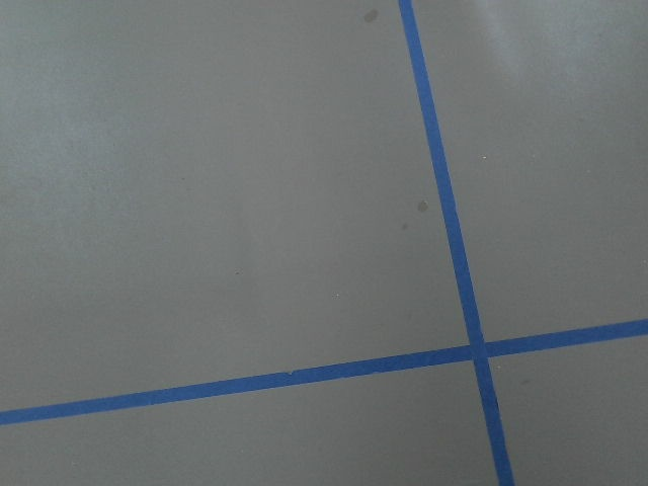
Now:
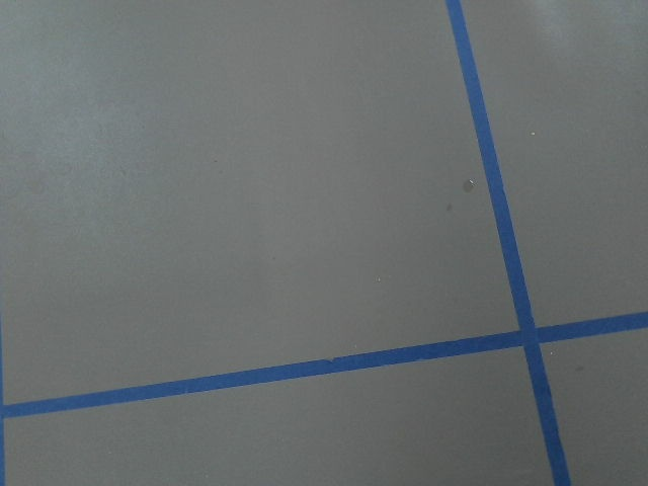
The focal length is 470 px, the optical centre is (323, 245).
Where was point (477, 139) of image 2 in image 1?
[432, 162]
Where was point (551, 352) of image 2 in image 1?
[498, 366]
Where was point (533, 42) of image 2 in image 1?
[485, 71]
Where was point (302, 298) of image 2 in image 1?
[263, 312]
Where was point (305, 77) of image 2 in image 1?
[271, 99]
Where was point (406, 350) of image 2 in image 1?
[362, 364]
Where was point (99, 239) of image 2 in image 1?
[68, 253]
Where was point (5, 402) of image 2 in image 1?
out of view
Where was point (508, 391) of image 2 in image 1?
[458, 403]
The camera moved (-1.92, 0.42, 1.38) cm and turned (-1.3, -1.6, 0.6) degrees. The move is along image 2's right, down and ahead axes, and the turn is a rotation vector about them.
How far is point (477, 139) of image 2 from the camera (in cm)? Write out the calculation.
In image 1: (432, 162)
Lens distortion: small
Without the rotation = (432, 162) rotated by (1.3, 1.6, -0.6) degrees = (445, 149)
Shift in x = 445 - 477 = -32 px
Pixels from centre = 445 - 323 = 122 px
Depth = (focal length * move right - pixels from centre * move ahead) / shift = (470 * (-1.92) - 122 * 1.38) / (-32) = (-902.4 - 168.36) / (-32) = -1070.76 / (-32) = 33.5 cm
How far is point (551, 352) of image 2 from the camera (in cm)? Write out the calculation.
In image 1: (498, 366)
Lens distortion: small
Without the rotation = (498, 366) rotated by (1.3, 1.6, -0.6) degrees = (513, 354)
Shift in x = 513 - 551 = -38 px
Pixels from centre = 513 - 323 = 190 px
Depth = (focal length * move right - pixels from centre * move ahead) / shift = (470 * (-1.92) - 190 * 1.38) / (-38) = (-902.4 - 262.2) / (-38) = -1164.6 / (-38) = 30.6 cm
